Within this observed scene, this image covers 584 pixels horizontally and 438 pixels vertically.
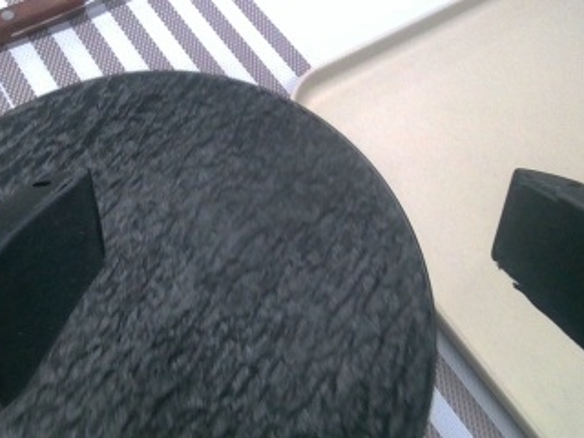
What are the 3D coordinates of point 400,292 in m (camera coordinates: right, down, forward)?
(0.044, 0.030, 0.163)

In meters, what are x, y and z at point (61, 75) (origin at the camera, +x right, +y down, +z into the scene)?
(-0.118, -0.073, 0.196)

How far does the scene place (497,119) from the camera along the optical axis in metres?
0.23

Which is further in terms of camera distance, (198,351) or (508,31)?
(508,31)

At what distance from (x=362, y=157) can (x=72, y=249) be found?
0.440ft

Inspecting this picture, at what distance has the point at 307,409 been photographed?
5.65 inches

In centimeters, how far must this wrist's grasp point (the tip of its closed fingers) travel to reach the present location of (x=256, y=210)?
6.5

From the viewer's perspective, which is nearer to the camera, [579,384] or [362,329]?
[362,329]

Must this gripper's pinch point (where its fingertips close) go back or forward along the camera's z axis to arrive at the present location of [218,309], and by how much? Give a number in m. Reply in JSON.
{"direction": "forward", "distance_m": 0.048}

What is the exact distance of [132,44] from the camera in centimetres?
21.1

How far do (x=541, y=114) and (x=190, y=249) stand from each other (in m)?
0.22

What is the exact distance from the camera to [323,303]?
0.16 meters

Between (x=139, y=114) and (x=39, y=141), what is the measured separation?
0.04 m

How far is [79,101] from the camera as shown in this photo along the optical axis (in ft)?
0.56

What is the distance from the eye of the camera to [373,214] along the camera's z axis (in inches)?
6.83

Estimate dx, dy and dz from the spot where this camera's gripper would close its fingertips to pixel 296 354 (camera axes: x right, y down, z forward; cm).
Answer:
(0.2, 5.6, 4.4)

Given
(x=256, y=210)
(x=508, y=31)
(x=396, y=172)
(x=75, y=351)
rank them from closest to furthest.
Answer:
(x=75, y=351) → (x=256, y=210) → (x=396, y=172) → (x=508, y=31)

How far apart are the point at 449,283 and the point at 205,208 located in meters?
0.12

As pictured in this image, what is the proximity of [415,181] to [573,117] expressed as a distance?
4.70 inches

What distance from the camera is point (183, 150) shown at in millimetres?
175

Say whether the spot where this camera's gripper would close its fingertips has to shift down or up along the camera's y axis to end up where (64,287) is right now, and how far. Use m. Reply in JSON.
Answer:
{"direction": "down", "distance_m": 0.017}

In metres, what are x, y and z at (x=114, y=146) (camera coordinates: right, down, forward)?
(-0.078, -0.032, 0.170)

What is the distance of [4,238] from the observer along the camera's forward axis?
0.06 m

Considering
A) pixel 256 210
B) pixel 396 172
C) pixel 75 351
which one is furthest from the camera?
pixel 396 172

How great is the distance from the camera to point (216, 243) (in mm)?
165

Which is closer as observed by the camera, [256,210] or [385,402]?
[385,402]

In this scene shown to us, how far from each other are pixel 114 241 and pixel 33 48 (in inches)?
4.88
